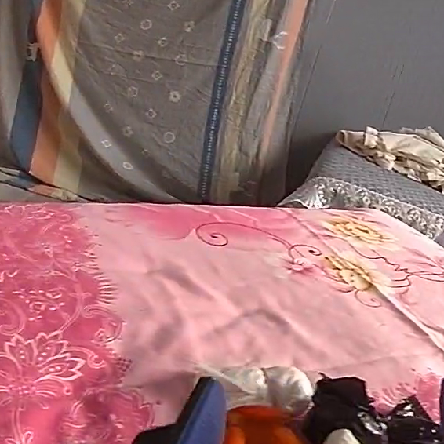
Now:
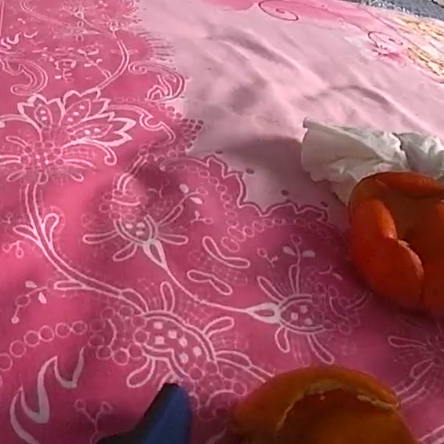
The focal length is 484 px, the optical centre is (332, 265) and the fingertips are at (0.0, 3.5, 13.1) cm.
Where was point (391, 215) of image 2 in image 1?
[243, 438]
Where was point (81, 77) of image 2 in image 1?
[48, 320]
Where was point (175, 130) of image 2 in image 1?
[112, 368]
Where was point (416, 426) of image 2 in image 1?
out of view
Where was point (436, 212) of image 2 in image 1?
[275, 435]
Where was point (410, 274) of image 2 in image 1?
out of view
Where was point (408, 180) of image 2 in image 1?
[258, 412]
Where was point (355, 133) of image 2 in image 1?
[229, 375]
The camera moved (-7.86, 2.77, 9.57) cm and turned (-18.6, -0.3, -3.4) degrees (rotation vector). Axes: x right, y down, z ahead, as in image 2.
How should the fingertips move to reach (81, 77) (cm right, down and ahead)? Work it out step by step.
In image 1: (48, 320)
Lens distortion: too large to triangulate
Estimated depth ≈ 22.9 cm
Right of the camera ≈ -14.1 cm
Down from the camera ≈ -10.5 cm
Offset = (right, down, depth) − fingertips = (-14.1, -10.5, 22.9) − (0.0, 3.5, 13.1) = (-14.1, -14.0, 9.8) cm
Is that point where the fingertips would close? no
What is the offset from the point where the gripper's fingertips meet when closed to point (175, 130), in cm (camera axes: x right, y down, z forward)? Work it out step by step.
In image 1: (112, 368)
Lens distortion: too large to triangulate
Estimated depth ≈ 22.4 cm
Right of the camera ≈ -7.8 cm
Down from the camera ≈ -6.7 cm
Offset = (right, down, depth) − fingertips = (-7.8, -6.7, 22.4) − (0.0, 3.5, 13.1) = (-7.8, -10.2, 9.3) cm
Is that point where the fingertips would close? no
